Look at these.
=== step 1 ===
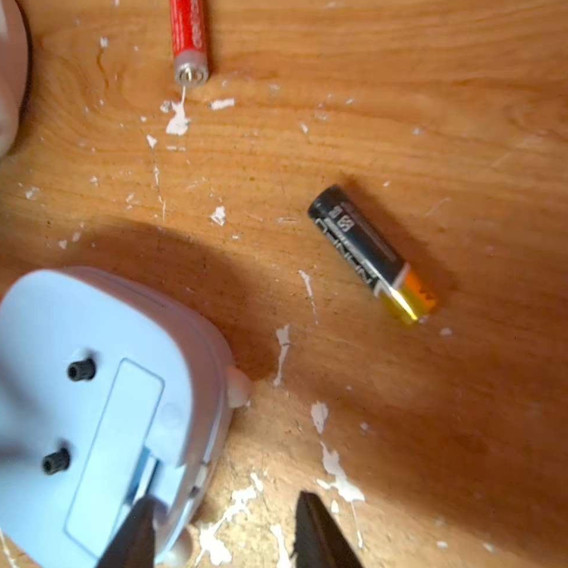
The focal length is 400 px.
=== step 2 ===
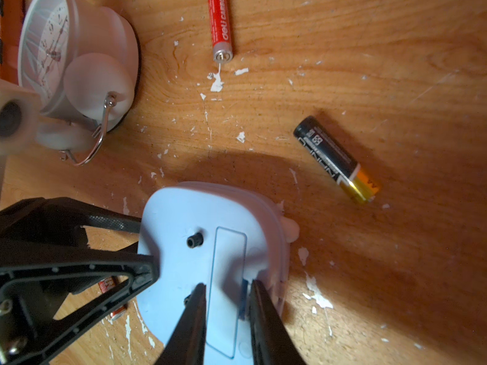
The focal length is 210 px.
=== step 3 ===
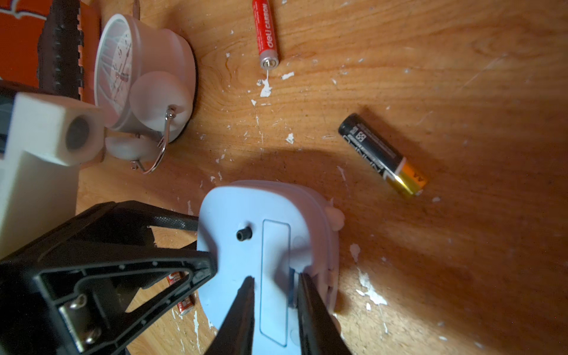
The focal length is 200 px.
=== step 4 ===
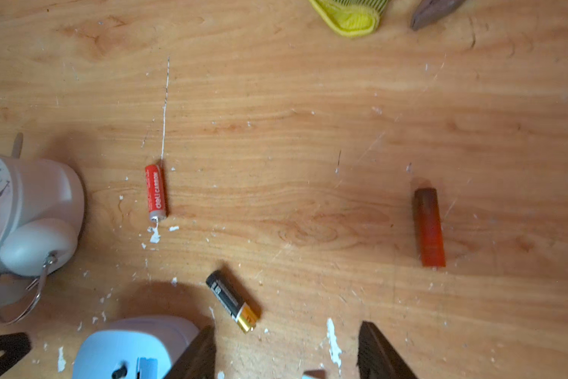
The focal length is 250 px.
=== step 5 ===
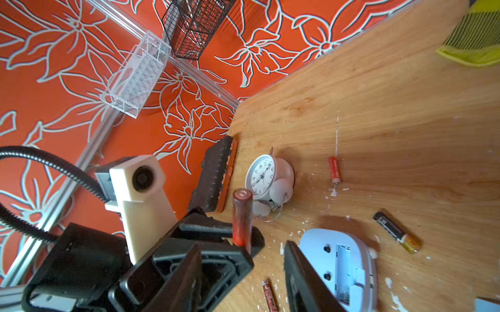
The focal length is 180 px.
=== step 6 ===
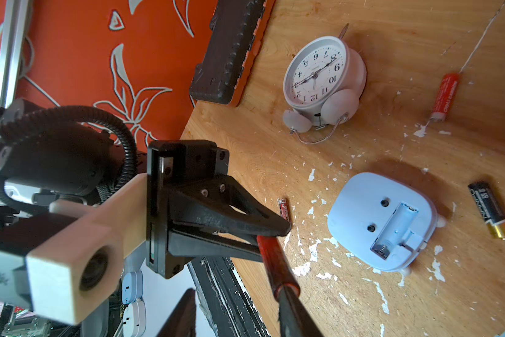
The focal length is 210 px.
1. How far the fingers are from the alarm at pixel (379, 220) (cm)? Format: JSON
{"result_cm": 20.1}
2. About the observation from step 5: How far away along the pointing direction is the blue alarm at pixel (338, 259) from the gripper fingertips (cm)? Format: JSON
{"result_cm": 8.2}
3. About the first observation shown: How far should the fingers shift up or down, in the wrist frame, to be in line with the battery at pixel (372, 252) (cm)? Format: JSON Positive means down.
{"down_cm": -4.3}
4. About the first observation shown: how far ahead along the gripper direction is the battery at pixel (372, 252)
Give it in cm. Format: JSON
{"result_cm": 5.4}
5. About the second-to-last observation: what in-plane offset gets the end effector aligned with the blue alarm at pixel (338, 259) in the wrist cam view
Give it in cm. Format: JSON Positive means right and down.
{"right_cm": 11.9, "down_cm": 12.7}
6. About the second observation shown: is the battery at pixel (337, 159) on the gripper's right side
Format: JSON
{"result": true}
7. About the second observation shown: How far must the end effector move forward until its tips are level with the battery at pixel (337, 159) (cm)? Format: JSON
{"result_cm": 3.3}
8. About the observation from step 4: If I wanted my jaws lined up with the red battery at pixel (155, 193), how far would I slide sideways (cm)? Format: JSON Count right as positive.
{"right_cm": -12.2}
